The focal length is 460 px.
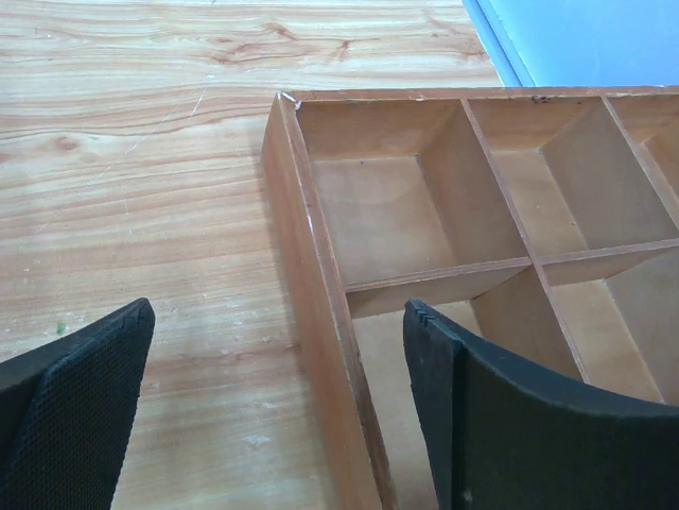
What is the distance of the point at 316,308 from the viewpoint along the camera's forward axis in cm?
17.1

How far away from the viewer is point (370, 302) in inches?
7.17

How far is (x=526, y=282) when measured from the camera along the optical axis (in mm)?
192

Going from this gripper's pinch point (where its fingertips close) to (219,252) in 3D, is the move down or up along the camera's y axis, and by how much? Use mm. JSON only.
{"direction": "up", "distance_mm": 20}

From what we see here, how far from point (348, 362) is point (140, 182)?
0.129 meters

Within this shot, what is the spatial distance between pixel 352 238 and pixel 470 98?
0.280ft

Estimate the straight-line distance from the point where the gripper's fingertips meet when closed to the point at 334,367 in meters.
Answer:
0.030

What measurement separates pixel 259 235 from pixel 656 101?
9.15 inches

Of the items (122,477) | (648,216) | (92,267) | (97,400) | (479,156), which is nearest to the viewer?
(97,400)

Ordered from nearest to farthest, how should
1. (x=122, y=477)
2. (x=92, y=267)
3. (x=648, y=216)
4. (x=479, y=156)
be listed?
(x=122, y=477), (x=92, y=267), (x=479, y=156), (x=648, y=216)

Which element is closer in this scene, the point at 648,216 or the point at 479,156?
the point at 479,156

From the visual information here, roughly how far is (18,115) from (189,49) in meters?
0.094

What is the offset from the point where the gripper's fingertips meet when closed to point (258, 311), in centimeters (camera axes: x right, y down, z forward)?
(-1.6, 0.6, 4.8)

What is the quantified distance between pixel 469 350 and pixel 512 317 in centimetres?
10.9

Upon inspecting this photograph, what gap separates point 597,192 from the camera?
253 mm

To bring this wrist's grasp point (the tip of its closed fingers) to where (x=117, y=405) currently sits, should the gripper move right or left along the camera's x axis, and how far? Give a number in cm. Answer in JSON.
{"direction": "left", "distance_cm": 3.8}

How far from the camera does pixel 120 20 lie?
238 mm

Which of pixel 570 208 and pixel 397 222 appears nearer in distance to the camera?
pixel 397 222

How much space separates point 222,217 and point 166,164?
3.8 centimetres

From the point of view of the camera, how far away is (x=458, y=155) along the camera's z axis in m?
0.221

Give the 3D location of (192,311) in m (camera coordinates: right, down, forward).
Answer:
(-0.062, 0.024, 0.187)

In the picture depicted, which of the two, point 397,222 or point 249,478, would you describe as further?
point 397,222

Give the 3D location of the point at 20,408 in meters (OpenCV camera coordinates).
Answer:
(-0.055, 0.026, 0.073)

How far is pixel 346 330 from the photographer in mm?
153

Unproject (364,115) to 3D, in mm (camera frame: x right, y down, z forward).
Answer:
(11, -64, 210)

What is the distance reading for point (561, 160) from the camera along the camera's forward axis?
0.269 meters

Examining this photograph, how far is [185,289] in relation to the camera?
19.0cm
